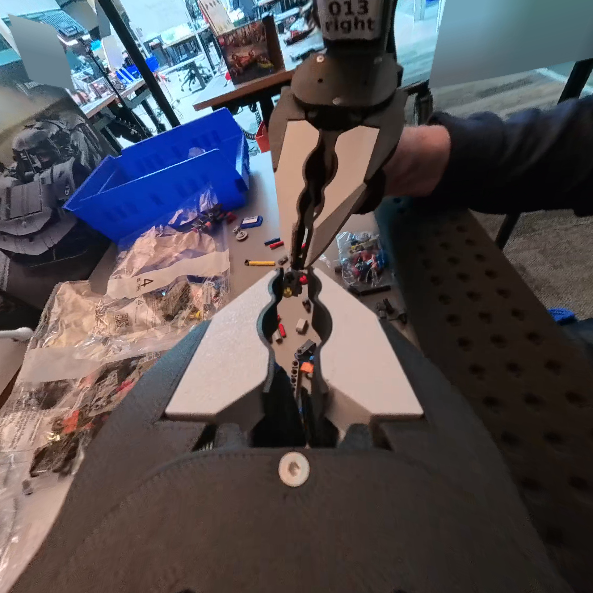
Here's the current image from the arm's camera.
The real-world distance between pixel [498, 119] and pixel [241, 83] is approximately one hundred fifty-one centimetres.
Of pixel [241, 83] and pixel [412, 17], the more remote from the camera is pixel [412, 17].
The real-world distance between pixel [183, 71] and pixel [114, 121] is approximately three hundred thirty-nine centimetres.
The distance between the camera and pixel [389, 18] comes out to sixteen centimetres.
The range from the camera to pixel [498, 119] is twenty-five centimetres.
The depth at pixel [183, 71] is four hundred fifty-six centimetres.
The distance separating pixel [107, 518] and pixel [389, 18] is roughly twenty-six centimetres.
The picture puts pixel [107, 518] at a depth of four centimetres.
